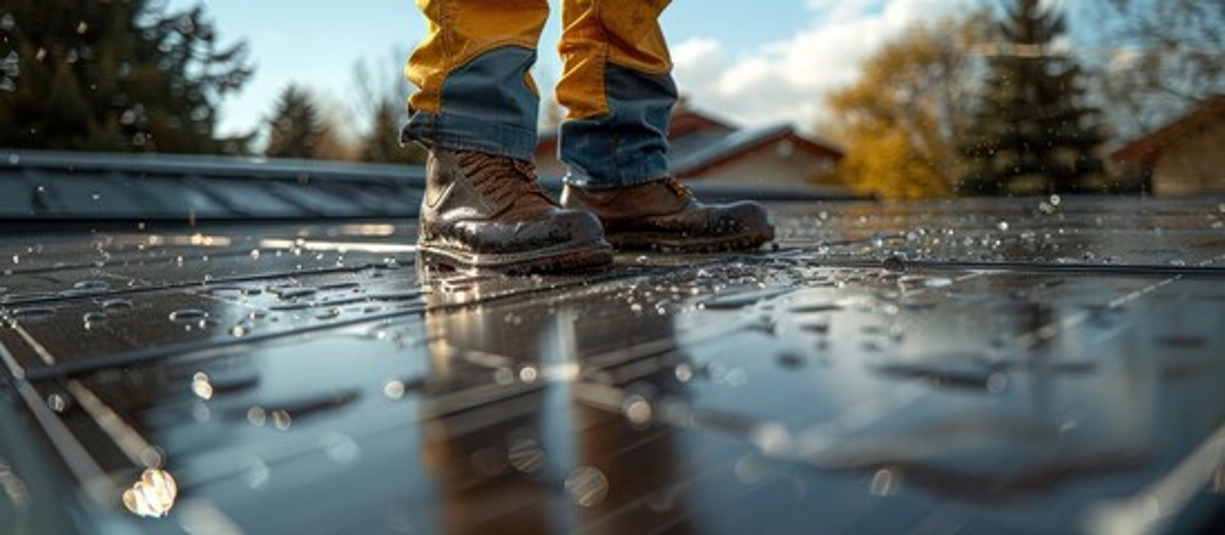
The distance between the lens and the point at (x=505, y=39) is 1.52 m.
distance from the point at (x=449, y=132) to the jeans cuff at pixel (x=469, y=134) is roughly 0.03 m
The distance from the leather work boot at pixel (x=670, y=217) to the boot sole at pixel (x=516, y=259) is 0.27 m.
In this image, the depth of the jeans cuff at pixel (x=469, y=134) is roughly 1.53 m.
The camera is separated from the boot sole at pixel (x=516, y=259) by 1.47 m.
The leather work boot at pixel (x=670, y=217) appears at a camera distance of 1.64 m.
Along the camera's viewing axis, the point at (x=449, y=132) is 1.53 m out.
The point at (x=463, y=143) lies at a distance from the point at (x=505, y=39) of about 0.15 m.
